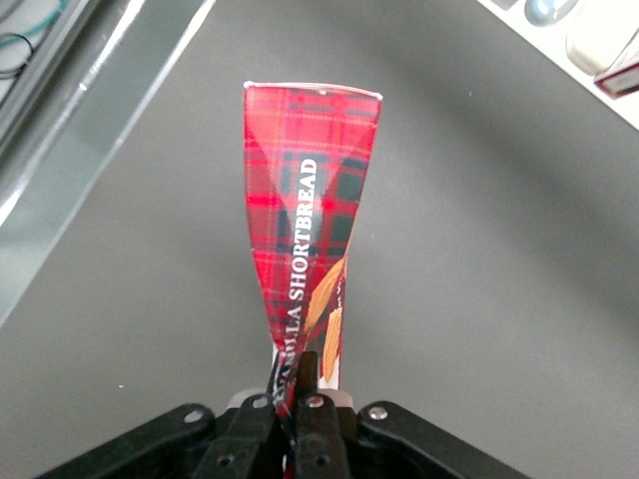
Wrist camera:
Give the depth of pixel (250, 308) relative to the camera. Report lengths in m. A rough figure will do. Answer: The z-distance from the camera to pixel (250, 308) is 0.52 metres.
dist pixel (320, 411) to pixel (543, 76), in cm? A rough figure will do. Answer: The Euclidean distance from pixel (320, 411) to pixel (543, 76) measures 53 centimetres.
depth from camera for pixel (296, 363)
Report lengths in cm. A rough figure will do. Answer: Relative to the camera, pixel (296, 363) sits at a depth of 12 centimetres.
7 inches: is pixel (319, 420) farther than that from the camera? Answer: Nope
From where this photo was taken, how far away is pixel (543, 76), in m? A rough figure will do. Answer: The range from the camera to pixel (543, 76) is 0.48 metres.
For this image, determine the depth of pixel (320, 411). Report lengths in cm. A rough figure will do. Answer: The distance between the lens and pixel (320, 411) is 11 centimetres.
